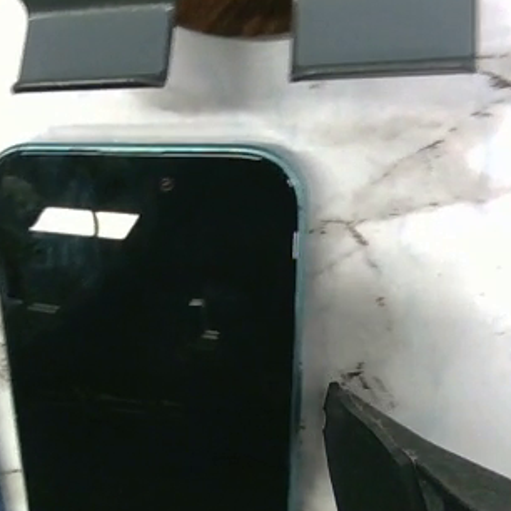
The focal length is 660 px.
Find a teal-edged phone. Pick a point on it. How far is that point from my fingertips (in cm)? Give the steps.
Where the fingertips would meet: pixel (152, 409), depth ≈ 14.9 cm
Teal-edged phone: pixel (152, 401), depth ≈ 15.3 cm
Forward = object depth - fingertip depth = 15.3 - 14.9 = 0.4 cm
Right of the fingertips ≈ 0.0 cm
Down from the fingertips ≈ -0.1 cm
Straight-line distance = sqrt(forward^2 + right^2 + down^2) = sqrt(0.4^2 + 0.0^2 + (-0.1)^2) = 0.4 cm
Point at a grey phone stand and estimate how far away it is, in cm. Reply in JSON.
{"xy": [92, 44], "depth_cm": 10.1}
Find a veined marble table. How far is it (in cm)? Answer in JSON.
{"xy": [476, 251], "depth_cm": 13.2}
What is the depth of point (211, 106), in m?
0.136
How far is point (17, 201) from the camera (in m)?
0.145
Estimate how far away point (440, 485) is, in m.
0.090
